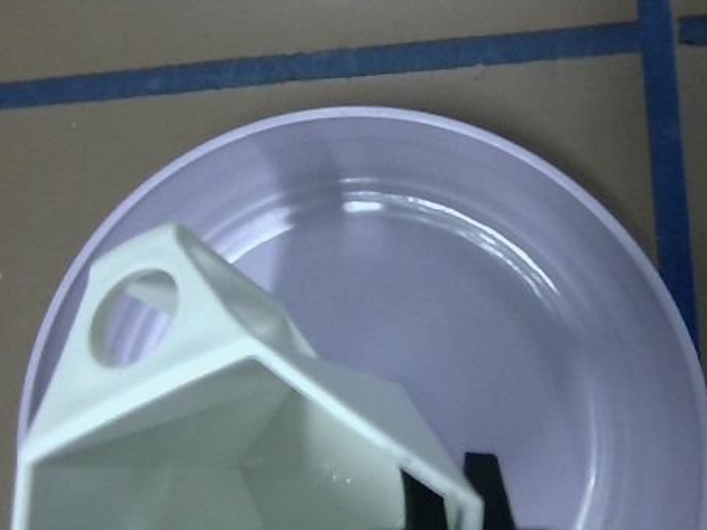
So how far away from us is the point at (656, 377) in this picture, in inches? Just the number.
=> 7.7
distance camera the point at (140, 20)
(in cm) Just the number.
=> 25.0
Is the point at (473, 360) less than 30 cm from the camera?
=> yes
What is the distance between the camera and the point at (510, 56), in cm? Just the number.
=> 22.4
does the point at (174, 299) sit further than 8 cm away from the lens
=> yes
